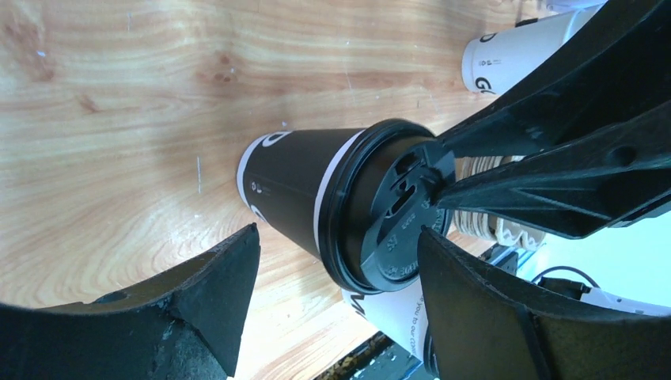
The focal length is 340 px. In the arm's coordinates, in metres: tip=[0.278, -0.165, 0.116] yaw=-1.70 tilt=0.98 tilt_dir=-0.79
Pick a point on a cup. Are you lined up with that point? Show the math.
Cup: pixel (506, 53)
Spot straight below the gripper: (338, 233)
Error right in the image: about 0.290 m
Error up in the image: about 0.129 m
Image right, in the arm's axes = (cos(yaw), sin(yaw)) = (cos(-1.70), sin(-1.70)) = (-0.129, -0.992)
Image up, in the arm's axes = (-sin(yaw), cos(yaw)) = (0.992, -0.129)
Move = error right * image right + error up * image up = 0.290 * (-0.129, -0.992) + 0.129 * (0.992, -0.129) = (0.091, -0.304) m
Goal = tip + move = (0.278, -0.165) + (0.091, -0.304) = (0.369, -0.469) m
Length of the move = sqrt(0.091^2 + (-0.304)^2) = 0.317 m
Lined up (within 0.02 m)? 0.317 >= 0.02, so no
